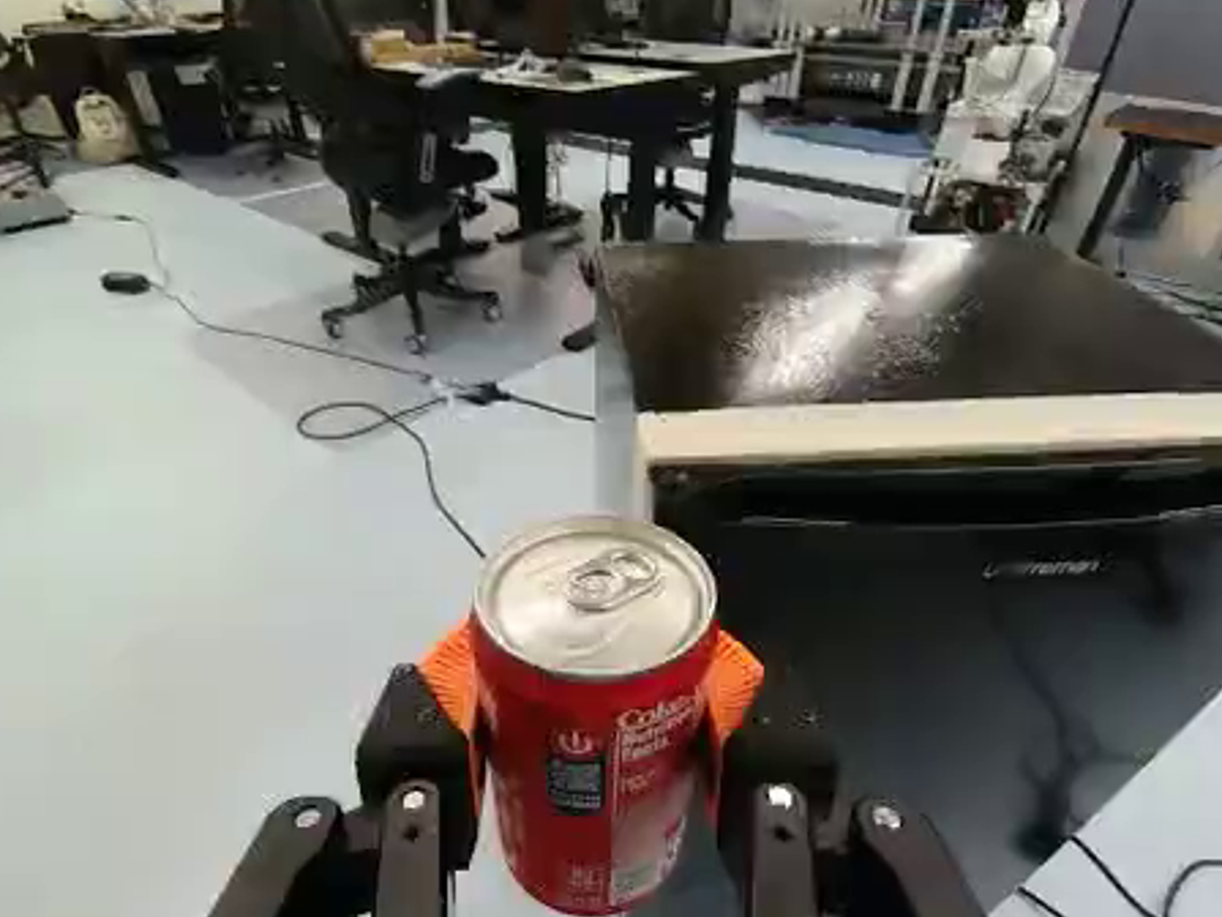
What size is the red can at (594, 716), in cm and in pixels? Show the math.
True size: about 11.4 cm
Edge pixels: (594, 519), (594, 915)
Apparent size = 915 - 519 = 396 px
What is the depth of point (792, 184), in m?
3.917
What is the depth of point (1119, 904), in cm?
93.8
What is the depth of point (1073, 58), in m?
2.691
